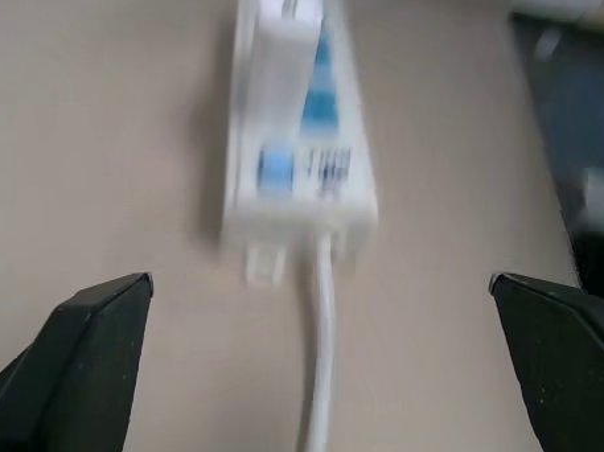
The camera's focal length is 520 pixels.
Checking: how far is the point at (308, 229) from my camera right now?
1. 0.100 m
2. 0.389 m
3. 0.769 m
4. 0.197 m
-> 4
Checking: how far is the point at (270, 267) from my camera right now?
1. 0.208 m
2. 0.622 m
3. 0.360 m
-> 1
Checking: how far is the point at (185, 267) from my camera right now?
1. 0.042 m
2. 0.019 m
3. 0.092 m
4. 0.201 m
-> 4
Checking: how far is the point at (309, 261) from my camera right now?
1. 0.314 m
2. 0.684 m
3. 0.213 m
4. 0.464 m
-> 3
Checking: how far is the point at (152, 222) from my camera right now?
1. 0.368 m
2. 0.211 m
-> 2
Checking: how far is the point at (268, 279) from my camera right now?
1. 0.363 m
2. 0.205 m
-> 2
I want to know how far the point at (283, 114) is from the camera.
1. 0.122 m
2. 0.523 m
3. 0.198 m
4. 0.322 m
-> 3
